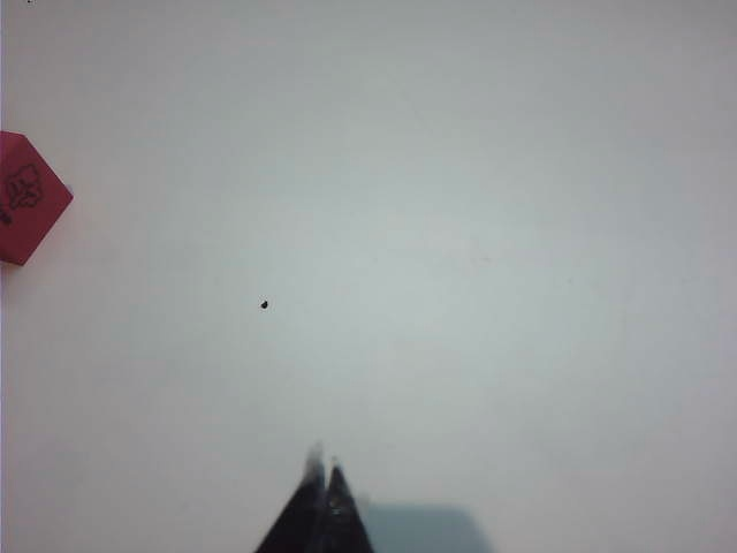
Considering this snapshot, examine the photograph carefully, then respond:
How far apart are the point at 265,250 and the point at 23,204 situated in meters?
0.13

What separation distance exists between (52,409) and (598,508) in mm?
243

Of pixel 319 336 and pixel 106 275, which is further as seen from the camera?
pixel 106 275

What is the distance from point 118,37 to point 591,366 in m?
0.40

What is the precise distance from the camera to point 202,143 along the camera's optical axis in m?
0.34

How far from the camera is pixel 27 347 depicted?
26.2 centimetres

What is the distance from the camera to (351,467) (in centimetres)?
22.3

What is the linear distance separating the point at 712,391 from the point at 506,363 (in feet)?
0.29

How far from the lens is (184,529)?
0.702ft

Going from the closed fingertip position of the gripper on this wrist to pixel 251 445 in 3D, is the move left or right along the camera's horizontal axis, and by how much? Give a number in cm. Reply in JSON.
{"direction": "left", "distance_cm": 4.5}

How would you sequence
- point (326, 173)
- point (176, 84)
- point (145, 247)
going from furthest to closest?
point (176, 84) → point (326, 173) → point (145, 247)

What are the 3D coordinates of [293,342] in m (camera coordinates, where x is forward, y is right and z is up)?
(0.256, -0.040, -0.033)

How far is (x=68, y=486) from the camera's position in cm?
22.5

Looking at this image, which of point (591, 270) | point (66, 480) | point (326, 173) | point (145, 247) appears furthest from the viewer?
point (326, 173)

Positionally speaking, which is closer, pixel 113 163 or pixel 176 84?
pixel 113 163

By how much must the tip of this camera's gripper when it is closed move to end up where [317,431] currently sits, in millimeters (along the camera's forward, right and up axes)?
(136, -17, -32)

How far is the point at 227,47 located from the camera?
1.269 feet

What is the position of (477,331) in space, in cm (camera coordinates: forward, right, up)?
(25.4, 5.0, -2.7)

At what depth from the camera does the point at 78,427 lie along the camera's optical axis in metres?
0.24

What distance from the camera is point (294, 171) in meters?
0.32

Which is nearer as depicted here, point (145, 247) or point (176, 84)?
point (145, 247)

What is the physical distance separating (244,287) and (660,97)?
0.28 metres

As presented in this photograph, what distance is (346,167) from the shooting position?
0.32m

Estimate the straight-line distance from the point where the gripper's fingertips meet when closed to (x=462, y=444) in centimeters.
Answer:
14.2

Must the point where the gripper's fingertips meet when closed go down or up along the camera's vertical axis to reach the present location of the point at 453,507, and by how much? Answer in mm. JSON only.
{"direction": "down", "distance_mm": 57}

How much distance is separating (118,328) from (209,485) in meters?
0.10

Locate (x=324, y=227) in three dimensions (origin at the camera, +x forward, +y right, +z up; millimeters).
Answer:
(293, -29, 26)
